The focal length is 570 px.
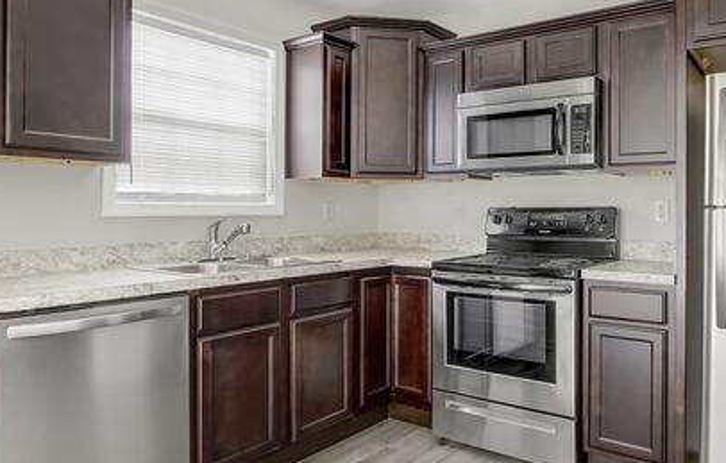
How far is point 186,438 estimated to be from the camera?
244cm

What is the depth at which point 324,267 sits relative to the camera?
299 cm

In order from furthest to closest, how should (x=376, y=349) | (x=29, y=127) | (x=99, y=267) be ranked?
1. (x=376, y=349)
2. (x=99, y=267)
3. (x=29, y=127)

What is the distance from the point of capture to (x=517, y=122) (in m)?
3.06

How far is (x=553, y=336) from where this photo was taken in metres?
2.69

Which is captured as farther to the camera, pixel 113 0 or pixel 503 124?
pixel 503 124

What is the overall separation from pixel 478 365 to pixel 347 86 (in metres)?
1.84

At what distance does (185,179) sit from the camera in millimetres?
3247

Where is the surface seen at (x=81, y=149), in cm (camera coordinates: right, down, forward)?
(-111, -33, 243)

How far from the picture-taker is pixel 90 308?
2140 mm

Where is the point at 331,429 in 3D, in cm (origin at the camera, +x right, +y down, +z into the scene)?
(-15, 104, 311)

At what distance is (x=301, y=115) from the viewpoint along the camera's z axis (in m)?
3.60

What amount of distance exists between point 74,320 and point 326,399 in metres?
1.36

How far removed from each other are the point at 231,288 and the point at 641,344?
182 centimetres

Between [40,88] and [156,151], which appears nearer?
[40,88]

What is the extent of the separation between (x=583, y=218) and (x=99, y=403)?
249 cm

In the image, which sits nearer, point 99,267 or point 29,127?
point 29,127

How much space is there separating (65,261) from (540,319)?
2.19 m

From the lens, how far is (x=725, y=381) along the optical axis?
2.07 meters

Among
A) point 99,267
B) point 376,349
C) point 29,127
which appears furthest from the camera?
point 376,349

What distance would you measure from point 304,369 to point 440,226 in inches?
58.5

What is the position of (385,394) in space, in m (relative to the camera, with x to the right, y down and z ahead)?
(0.15, 0.95, 3.41)

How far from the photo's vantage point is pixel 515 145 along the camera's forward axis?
10.1ft
